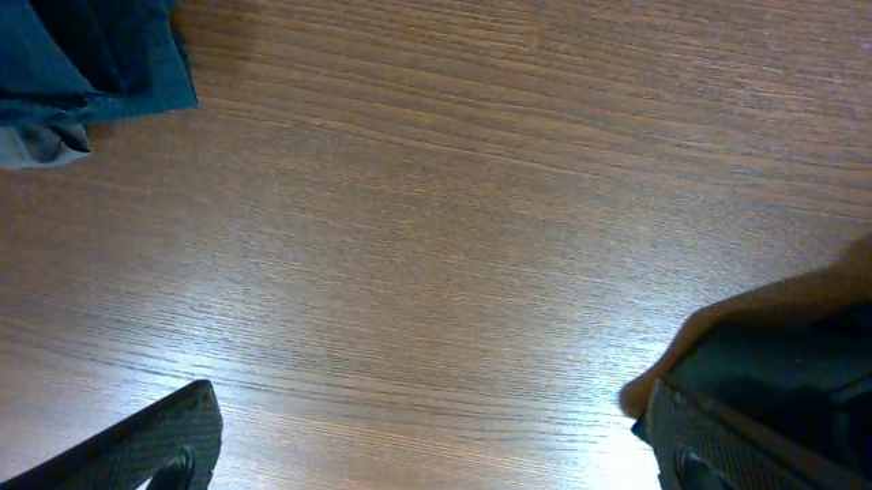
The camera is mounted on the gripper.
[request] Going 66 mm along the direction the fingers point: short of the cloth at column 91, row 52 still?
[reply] Yes.
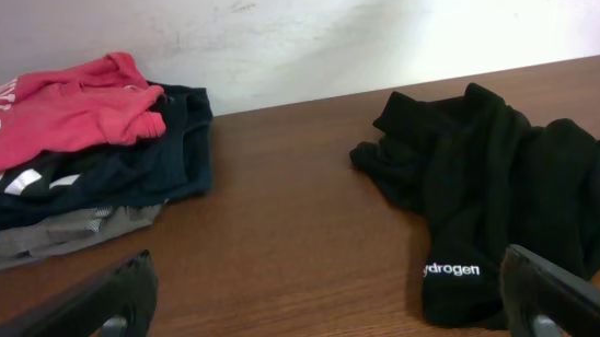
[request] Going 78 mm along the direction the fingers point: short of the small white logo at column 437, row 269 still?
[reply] Yes.
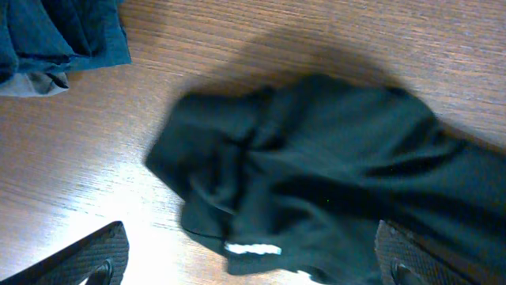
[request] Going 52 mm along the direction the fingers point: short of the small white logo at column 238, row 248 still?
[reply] Yes.
